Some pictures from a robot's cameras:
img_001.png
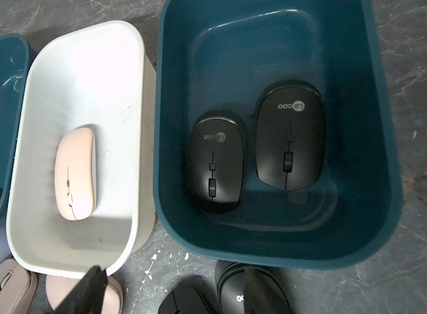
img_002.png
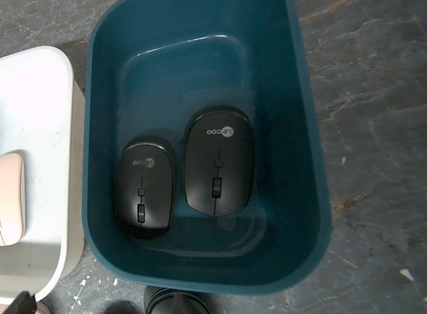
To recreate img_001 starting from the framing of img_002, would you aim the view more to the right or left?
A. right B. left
B
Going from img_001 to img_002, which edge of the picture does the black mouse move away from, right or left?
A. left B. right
B
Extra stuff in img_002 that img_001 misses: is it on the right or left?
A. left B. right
B
